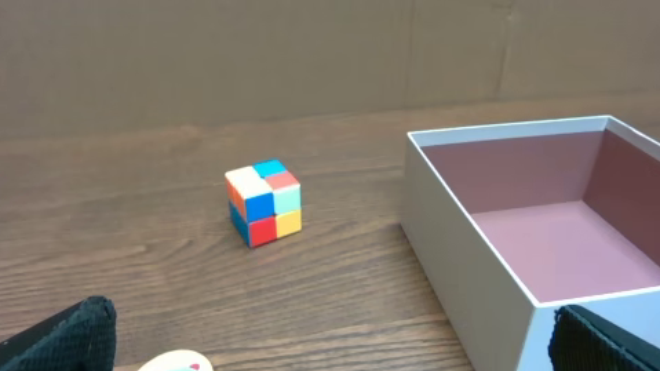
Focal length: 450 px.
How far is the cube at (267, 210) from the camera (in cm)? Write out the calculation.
Actual size ~ 6.7 cm
Endpoints: (255, 165), (276, 239)
Apparent size = sqrt((276 - 255)**2 + (239 - 165)**2) = 77 px
Depth = focal length * actual size / apparent size = 450 * 6.7 / 77 = 39.2 cm
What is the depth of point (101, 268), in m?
0.357
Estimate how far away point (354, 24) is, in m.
0.575
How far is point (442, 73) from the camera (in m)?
0.634
